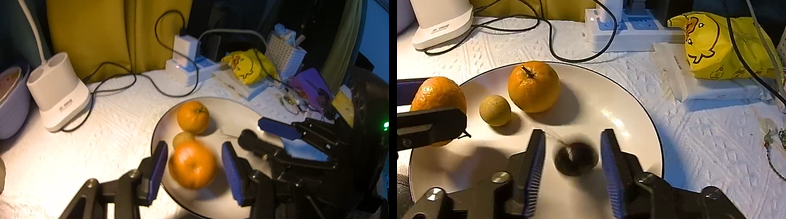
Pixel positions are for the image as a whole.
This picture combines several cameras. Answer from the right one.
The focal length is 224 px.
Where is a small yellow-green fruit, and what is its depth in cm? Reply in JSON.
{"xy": [495, 110], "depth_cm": 16.5}
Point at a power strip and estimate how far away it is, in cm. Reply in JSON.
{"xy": [630, 28], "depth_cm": 25.5}
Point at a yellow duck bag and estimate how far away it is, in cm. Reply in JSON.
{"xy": [717, 46], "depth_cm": 17.6}
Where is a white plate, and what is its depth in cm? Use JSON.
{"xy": [630, 101], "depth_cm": 16.8}
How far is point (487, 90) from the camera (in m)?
0.188
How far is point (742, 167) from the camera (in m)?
0.139
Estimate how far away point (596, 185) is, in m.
0.137
